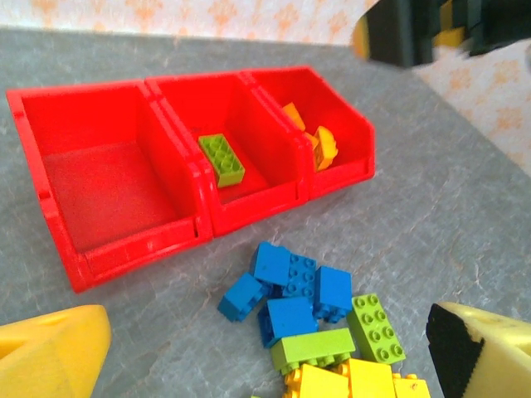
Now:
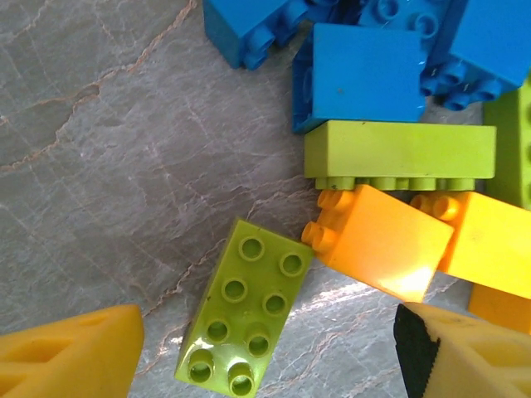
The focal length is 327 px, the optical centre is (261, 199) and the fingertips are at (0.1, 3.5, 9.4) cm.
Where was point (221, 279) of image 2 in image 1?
out of view
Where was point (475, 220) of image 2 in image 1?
[356, 372]
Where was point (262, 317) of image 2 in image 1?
out of view
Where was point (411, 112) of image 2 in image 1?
[313, 328]
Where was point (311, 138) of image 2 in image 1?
[274, 348]
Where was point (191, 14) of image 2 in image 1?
[209, 301]
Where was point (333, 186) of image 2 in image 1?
[290, 367]
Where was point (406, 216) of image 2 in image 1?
[325, 376]
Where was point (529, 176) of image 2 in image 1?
[374, 346]
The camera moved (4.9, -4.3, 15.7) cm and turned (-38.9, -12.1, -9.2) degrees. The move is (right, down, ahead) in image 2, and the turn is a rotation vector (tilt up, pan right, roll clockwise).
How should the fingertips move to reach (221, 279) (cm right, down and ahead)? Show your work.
In image 1: out of view, so can't triangulate
Estimated depth: about 11.9 cm
Right of the camera = (x - centre x) * depth / focal length = (221 - 261) * 11.9 / 327 = -1.5 cm
Down from the camera = (y - centre y) * depth / focal length = (279 - 199) * 11.9 / 327 = 2.9 cm
Offset = (right, down, depth) - fingertips = (-1.5, 2.9, 11.9) - (0.1, 3.5, 9.4) = (-1.6, -0.6, 2.5) cm
Would the fingertips close on that exact spot? no
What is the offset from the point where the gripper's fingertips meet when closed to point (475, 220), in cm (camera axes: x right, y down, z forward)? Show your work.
In image 1: (356, 372)
Lens distortion: small
Without the rotation = (356, 372) rotated by (38.9, 12.1, 9.2) degrees = (411, 157)
Shift in x = 411 - 475 = -64 px
Pixels from centre = 411 - 261 = 150 px
Depth = (focal length * move right - pixels from centre * move ahead) / shift = (327 * 4.9 - 150 * 15.7) / (-64) = (1602.3 - 2355) / (-64) = -752.7 / (-64) = 11.8 cm
Right of the camera = (x - centre x) * depth / focal length = (475 - 261) * 11.8 / 327 = 7.7 cm
Down from the camera = (y - centre y) * depth / focal length = (220 - 199) * 11.8 / 327 = 0.8 cm
Offset = (right, down, depth) - fingertips = (7.7, 0.8, 11.8) - (0.1, 3.5, 9.4) = (7.6, -2.7, 2.4) cm
Would the fingertips close on that exact spot? no
